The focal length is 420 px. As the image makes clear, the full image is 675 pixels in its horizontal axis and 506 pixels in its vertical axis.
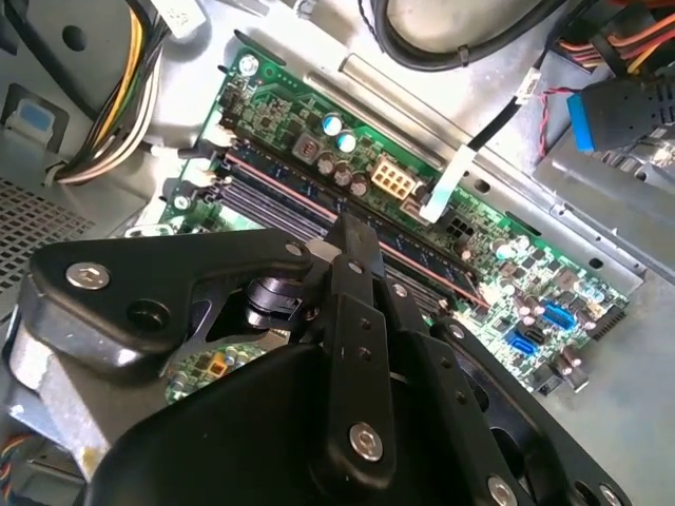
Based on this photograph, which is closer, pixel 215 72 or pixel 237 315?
pixel 237 315

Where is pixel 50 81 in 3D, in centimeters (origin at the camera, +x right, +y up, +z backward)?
(-13.0, 7.7, -18.7)

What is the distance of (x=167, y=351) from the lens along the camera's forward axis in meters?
0.066

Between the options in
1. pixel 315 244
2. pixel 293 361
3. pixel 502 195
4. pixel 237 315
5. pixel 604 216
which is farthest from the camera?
pixel 502 195

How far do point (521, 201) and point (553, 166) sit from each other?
0.025m

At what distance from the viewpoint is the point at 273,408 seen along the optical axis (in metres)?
0.070

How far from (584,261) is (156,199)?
9.14 inches

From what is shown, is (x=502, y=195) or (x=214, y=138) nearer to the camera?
(x=214, y=138)

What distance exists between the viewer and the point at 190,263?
0.085m

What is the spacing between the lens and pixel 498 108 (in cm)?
20.0

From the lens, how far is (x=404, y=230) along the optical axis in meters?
0.204

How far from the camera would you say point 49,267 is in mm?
67

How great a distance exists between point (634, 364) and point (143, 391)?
244 mm

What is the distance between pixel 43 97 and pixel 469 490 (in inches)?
8.94

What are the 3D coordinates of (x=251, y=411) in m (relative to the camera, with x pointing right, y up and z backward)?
(-0.014, -0.026, -0.067)

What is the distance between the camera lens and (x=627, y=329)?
229mm

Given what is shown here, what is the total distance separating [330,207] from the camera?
0.178 metres

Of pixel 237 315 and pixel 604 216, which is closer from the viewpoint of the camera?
pixel 237 315

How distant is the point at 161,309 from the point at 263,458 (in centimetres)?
3.0

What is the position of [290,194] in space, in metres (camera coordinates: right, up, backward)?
(-0.019, 0.024, -0.172)

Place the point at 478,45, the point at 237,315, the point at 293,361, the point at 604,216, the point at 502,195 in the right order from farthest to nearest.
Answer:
1. the point at 502,195
2. the point at 478,45
3. the point at 604,216
4. the point at 237,315
5. the point at 293,361

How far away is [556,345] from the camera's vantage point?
24.5cm

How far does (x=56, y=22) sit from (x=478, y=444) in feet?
0.728
